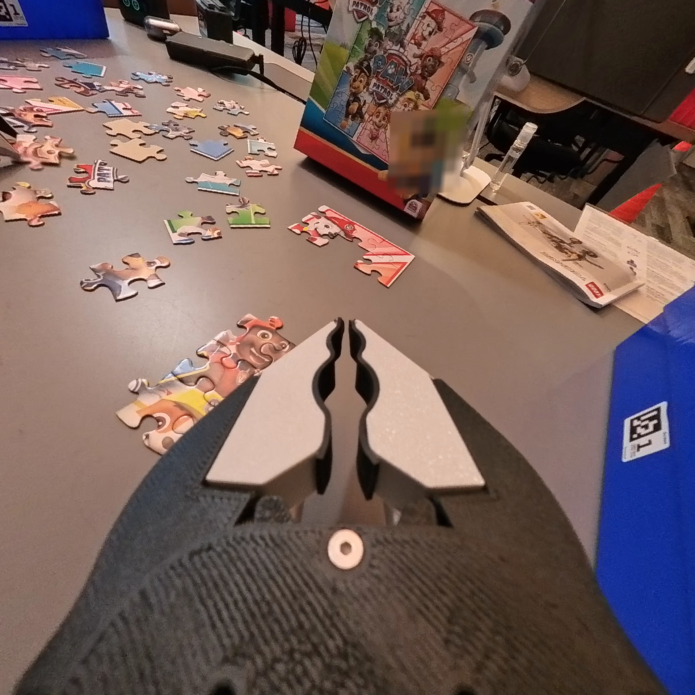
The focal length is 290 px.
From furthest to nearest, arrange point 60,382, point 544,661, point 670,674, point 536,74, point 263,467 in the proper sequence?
1. point 536,74
2. point 60,382
3. point 670,674
4. point 263,467
5. point 544,661

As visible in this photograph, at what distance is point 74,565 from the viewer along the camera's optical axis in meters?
0.119

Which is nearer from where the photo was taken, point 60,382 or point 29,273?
point 60,382

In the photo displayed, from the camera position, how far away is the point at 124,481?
0.459 ft

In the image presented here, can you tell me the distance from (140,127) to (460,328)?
416 millimetres

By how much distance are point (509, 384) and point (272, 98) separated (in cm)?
56.7

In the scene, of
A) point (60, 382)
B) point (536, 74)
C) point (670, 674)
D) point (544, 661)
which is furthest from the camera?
point (536, 74)

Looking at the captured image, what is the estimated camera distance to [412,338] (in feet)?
0.783

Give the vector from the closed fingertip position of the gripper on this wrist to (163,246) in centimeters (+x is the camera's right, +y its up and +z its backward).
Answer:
(-14.8, 6.7, -8.2)

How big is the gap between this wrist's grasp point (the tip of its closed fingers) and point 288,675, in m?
0.128

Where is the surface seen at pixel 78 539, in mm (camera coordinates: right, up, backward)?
(-115, -82, -124)

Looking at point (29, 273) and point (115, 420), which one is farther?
point (29, 273)

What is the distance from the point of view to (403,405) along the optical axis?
84 millimetres

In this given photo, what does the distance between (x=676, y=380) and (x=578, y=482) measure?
93mm

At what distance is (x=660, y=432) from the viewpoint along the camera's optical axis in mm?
180

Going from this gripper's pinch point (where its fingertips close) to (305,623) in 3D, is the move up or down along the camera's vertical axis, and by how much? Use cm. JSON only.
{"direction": "down", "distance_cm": 5.4}

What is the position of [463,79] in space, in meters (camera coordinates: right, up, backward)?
(0.107, 0.248, -0.270)

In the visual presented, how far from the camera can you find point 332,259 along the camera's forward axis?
27.5 centimetres

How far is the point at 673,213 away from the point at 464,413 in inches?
194.22

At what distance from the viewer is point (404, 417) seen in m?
0.080

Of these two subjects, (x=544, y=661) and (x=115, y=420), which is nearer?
(x=544, y=661)

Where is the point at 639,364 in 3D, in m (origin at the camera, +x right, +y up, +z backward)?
(0.240, -0.014, -0.240)

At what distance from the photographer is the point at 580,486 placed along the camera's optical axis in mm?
193

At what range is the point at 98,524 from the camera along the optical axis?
12.9 cm

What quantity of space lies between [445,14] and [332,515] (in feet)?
1.347

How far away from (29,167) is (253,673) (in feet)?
1.280

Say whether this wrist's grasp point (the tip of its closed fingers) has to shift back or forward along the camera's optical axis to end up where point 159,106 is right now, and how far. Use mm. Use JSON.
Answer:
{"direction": "forward", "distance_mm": 221}
